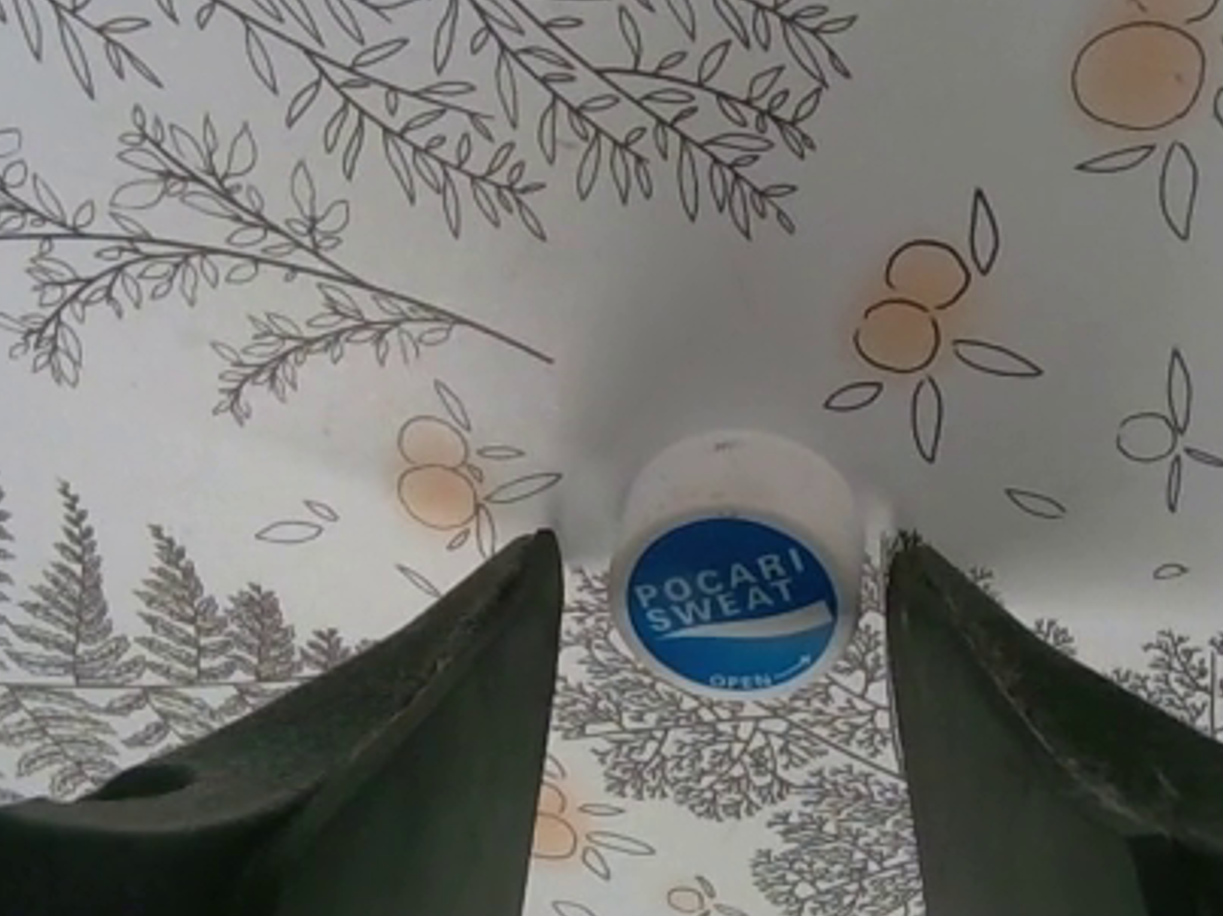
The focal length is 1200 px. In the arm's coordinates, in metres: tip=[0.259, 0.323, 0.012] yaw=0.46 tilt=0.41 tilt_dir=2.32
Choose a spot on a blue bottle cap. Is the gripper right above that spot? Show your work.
Blue bottle cap: pixel (729, 559)
Going straight down, the gripper lands at: (720, 567)
Gap right in the picture ≈ 0.003 m
Gap up in the picture ≈ 0.010 m
Picture right, in the arm's axes = (cos(yaw), sin(yaw)) = (cos(0.46), sin(0.46)) = (0.896, 0.444)
Picture up, in the arm's axes = (-sin(yaw), cos(yaw)) = (-0.444, 0.896)
Move = gap right × picture right + gap up × picture up = 0.003 × (0.896, 0.444) + 0.010 × (-0.444, 0.896) = (-0.002, 0.010) m
Target = tip + move = (0.259, 0.323) + (-0.002, 0.010) = (0.257, 0.333) m
Length of the move = √((-0.002)² + 0.010²) = 0.010 m
Lined up (within 0.02 m)? 0.010 < 0.02, so yes
